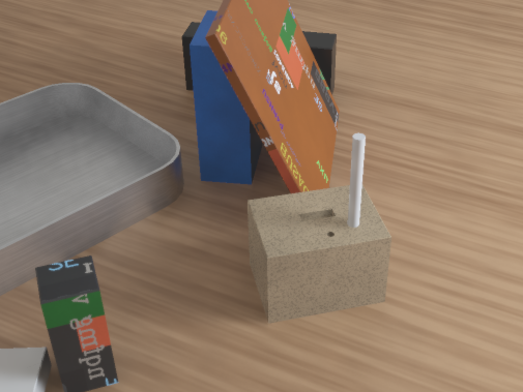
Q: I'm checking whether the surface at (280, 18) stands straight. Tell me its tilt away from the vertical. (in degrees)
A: Approximately 25°.
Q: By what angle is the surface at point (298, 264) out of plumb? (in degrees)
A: Approximately 0°.
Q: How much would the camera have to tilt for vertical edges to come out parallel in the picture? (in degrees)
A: Approximately 37°.
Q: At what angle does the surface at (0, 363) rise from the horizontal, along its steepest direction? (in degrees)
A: Approximately 0°.
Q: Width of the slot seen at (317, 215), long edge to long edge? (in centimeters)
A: Approximately 0.6 centimetres.
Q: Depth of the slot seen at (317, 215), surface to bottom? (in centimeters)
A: Approximately 0.4 centimetres.
